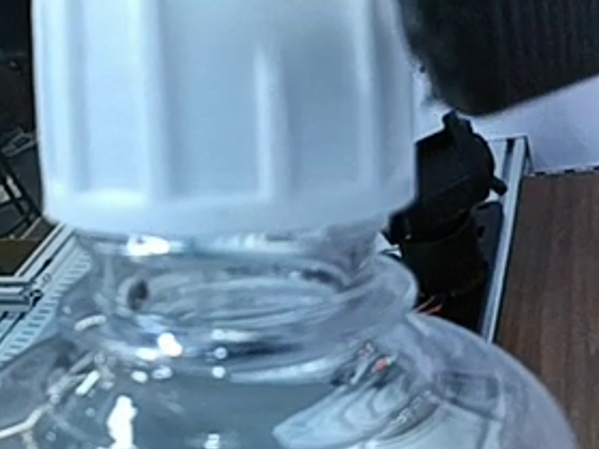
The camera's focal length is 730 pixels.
(1) Is the surface at <481, 306> located more distant from the camera compared to the surface at <507, 132>?
Solution: no
(2) Which of the two, the surface at <205, 117> or the surface at <509, 269>, is further from the camera? Tell me briefly.
Solution: That would be the surface at <509, 269>.
(3) Work out how far the surface at <516, 256> is from the camera's viewpoint. Tell me briefly.
Solution: It's roughly 58.7 centimeters from the lens.
